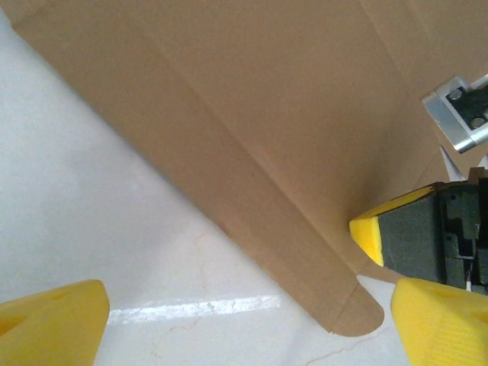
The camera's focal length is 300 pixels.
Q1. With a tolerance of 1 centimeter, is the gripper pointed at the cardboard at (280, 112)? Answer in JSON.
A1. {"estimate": false}

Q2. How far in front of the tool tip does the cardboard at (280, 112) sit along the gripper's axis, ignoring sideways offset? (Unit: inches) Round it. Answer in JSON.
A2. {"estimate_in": 6}

